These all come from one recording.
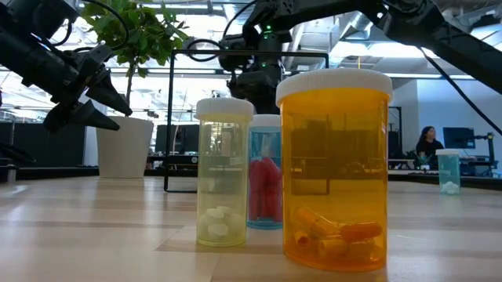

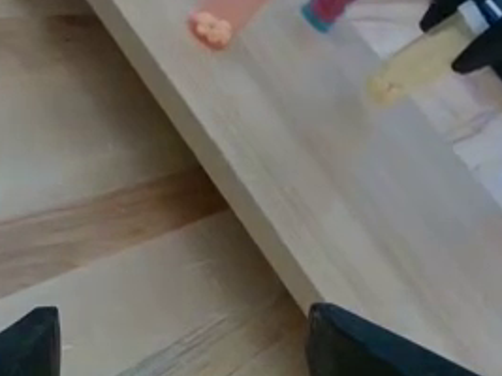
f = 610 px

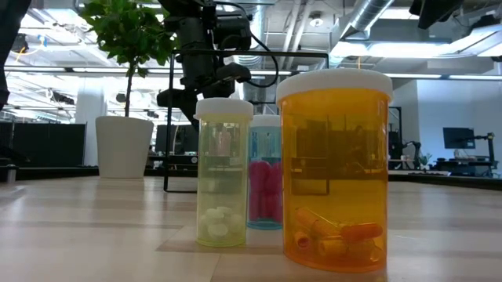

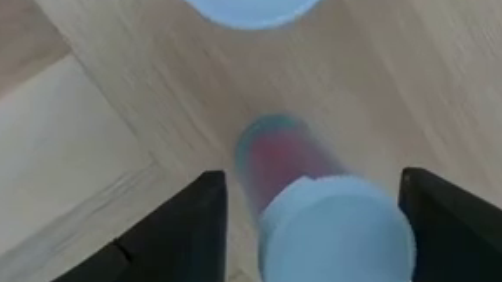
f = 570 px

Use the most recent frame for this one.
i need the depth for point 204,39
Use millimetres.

142 millimeters

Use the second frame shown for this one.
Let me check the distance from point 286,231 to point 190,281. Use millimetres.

49 millimeters

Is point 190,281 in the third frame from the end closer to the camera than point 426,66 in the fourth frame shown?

no

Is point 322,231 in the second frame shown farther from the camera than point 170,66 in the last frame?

yes

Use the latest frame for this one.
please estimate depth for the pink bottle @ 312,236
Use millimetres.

87 millimeters

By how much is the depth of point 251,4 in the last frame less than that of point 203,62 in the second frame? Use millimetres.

207 millimeters

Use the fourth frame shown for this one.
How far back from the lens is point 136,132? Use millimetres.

147 millimeters

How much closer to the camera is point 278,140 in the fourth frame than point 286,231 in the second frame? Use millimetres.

120 millimeters

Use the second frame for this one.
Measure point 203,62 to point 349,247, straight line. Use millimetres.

105 millimeters

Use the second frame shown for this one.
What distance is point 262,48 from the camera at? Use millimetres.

328 millimeters

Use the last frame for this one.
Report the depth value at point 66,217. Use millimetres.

196 millimeters

